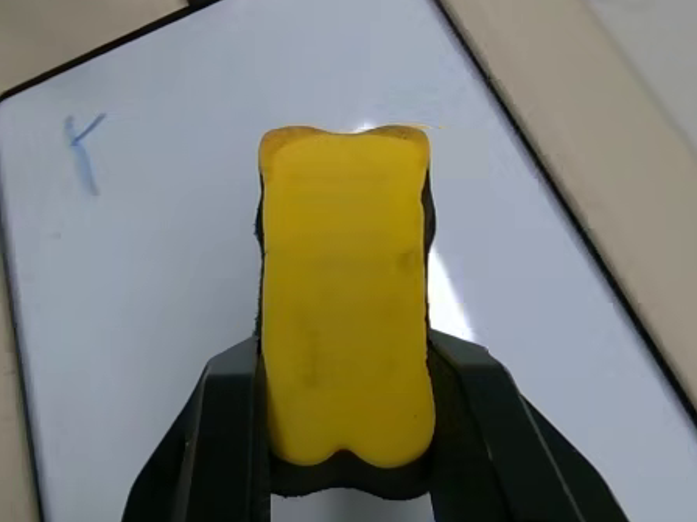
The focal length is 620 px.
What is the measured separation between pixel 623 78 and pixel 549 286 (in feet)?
0.28

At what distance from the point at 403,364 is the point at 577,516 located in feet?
0.09

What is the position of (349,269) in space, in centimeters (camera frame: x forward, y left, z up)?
(9.0, 0.0, -0.1)

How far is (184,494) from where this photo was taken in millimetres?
61

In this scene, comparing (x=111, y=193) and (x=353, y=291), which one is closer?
(x=353, y=291)

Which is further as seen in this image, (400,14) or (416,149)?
(400,14)

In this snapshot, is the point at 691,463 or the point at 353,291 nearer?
the point at 353,291

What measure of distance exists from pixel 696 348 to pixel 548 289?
0.04 m

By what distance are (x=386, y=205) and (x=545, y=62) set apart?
0.16 m

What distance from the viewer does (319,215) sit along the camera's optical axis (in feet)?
0.31

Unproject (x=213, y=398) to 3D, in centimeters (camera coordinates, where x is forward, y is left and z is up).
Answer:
(7.2, 1.6, -1.7)

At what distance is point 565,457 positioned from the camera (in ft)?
0.23

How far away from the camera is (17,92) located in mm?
265

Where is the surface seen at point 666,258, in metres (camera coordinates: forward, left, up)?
(0.199, -0.097, 0.000)

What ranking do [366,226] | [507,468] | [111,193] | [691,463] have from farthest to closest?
[111,193], [691,463], [366,226], [507,468]

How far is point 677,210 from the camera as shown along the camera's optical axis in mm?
207

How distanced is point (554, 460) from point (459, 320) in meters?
0.12

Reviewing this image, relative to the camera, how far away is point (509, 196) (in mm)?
210

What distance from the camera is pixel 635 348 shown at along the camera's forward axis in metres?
0.19

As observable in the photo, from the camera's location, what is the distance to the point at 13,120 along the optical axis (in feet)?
0.84

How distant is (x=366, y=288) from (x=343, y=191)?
0.056 feet

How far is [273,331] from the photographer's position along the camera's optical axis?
0.09m

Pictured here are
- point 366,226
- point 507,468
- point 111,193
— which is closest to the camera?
point 507,468
